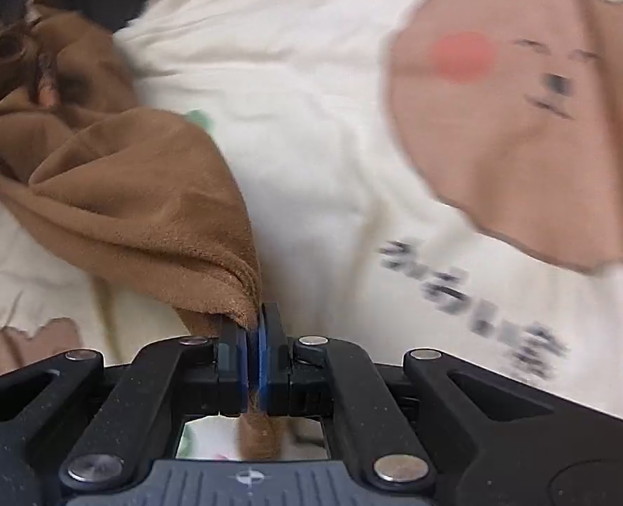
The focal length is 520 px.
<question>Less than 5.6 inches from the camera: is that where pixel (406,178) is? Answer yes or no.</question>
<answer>No</answer>
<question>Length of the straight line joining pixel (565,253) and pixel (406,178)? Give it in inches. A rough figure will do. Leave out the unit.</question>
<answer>4</answer>
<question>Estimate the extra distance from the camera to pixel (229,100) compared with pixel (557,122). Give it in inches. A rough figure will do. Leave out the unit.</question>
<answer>4</answer>
